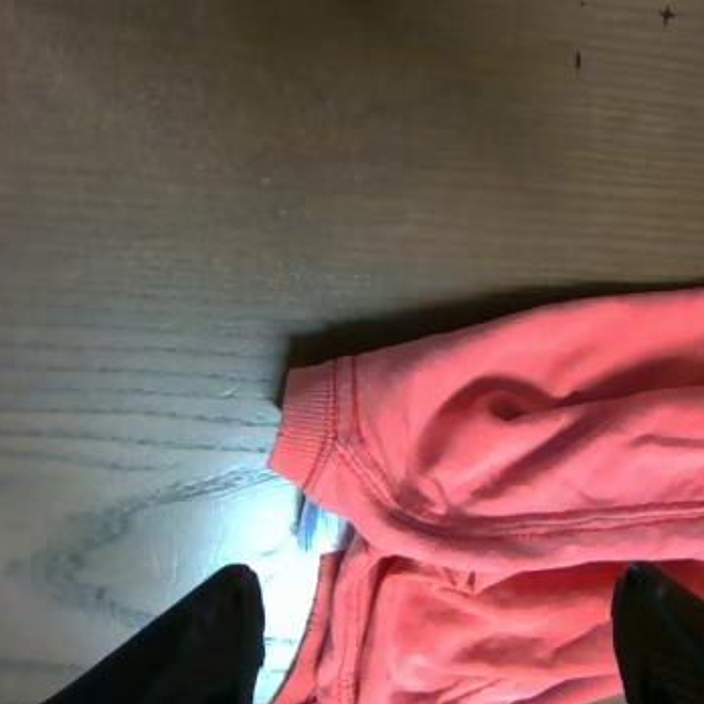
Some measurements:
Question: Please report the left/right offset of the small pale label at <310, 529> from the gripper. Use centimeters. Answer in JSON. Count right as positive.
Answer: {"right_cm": -4.8}

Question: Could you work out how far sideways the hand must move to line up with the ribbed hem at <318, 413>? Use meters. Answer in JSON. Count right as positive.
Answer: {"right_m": -0.039}

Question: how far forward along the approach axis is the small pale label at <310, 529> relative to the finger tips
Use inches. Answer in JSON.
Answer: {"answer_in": 4.7}

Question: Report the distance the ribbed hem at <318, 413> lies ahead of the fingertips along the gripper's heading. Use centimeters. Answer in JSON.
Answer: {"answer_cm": 11.1}

